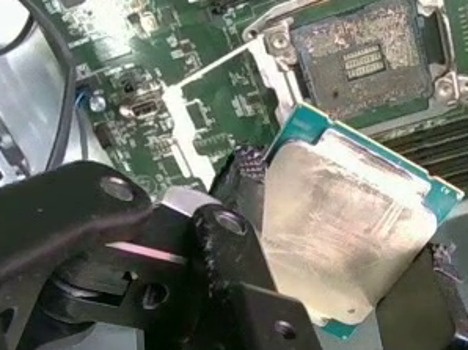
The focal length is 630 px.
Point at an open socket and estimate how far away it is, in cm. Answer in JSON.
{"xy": [365, 44], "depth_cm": 29.5}
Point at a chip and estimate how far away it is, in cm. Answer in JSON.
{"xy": [347, 225], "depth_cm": 14.5}
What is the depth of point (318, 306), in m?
0.160
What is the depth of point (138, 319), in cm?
10.8
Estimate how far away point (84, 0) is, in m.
0.289
